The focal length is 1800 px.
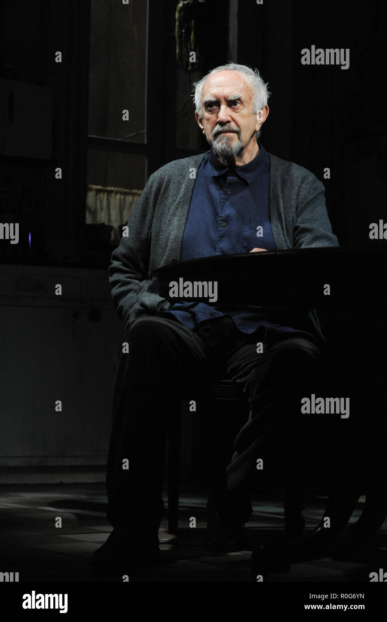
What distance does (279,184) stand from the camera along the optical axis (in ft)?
15.1

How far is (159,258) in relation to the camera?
179 inches

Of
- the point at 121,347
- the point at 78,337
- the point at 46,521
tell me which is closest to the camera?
the point at 121,347

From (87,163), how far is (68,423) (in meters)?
2.07

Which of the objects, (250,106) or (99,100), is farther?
(99,100)

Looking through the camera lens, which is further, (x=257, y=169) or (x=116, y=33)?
(x=116, y=33)

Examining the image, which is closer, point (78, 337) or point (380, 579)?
point (380, 579)

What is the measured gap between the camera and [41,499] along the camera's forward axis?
22.1ft

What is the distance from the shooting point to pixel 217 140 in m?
4.69

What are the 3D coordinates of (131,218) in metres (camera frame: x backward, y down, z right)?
(-4.72, -0.24, -0.16)

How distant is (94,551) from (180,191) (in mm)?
1266

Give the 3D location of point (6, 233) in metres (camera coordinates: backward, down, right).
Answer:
(-9.02, -0.39, -0.94)

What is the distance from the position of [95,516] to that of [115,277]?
130 centimetres

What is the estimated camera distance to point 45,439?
8.37 meters

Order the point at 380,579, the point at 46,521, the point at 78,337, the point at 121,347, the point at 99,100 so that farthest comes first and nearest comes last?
the point at 99,100, the point at 78,337, the point at 46,521, the point at 121,347, the point at 380,579

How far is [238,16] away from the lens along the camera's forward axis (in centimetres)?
930

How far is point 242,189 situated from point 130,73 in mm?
5851

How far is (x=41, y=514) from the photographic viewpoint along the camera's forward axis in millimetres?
5738

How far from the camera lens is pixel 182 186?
4.71 meters

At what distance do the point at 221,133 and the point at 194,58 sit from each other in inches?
213

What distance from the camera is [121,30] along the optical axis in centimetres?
1027

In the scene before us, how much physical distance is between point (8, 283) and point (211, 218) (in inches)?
149

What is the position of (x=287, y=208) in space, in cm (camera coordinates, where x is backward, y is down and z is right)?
(-450, -26, 23)
